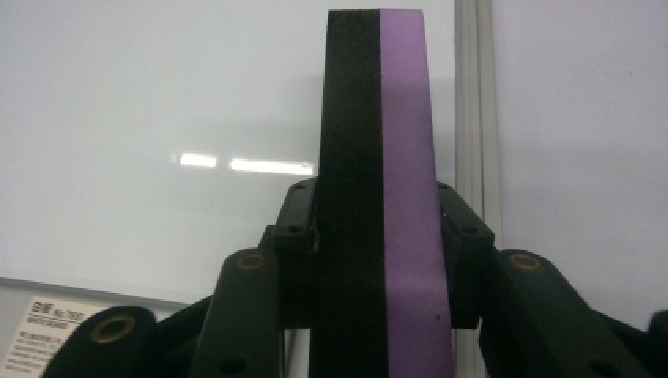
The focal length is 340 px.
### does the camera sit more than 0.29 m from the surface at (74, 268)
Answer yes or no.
No.

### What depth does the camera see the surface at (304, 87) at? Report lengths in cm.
Around 17.6 cm.

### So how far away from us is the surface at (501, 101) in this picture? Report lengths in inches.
Around 6.5 in.

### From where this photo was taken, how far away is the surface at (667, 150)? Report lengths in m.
Around 0.146 m.

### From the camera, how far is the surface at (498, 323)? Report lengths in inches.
Around 2.6 in.

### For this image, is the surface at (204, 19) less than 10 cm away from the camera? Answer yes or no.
No.

